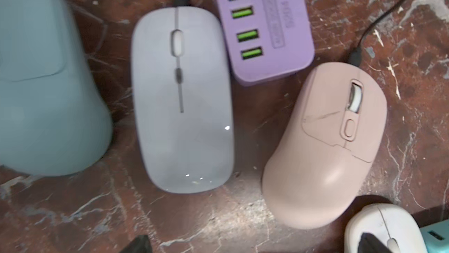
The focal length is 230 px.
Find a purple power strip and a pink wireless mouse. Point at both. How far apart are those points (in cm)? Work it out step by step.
Purple power strip: pixel (265, 25), depth ≈ 13.4 cm
Pink wireless mouse: pixel (323, 144), depth ≈ 13.8 cm
Offset across the image ≈ 7.3 cm
Depth offset = 13.8 − 13.4 = 0.4 cm
Distance = √(offset across the image² + depth offset²) = √(7.3² + 0.4²) = 7.3 cm
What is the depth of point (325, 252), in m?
0.178
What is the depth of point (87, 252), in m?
0.161
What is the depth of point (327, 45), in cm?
17.0
